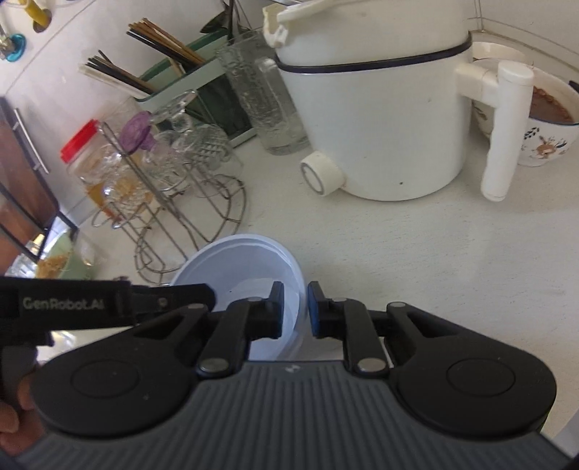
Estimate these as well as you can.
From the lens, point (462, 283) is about 0.164 metres away.
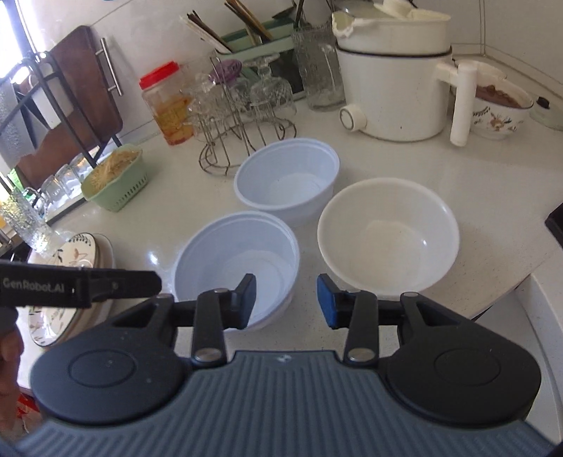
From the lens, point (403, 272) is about 0.215 metres away.
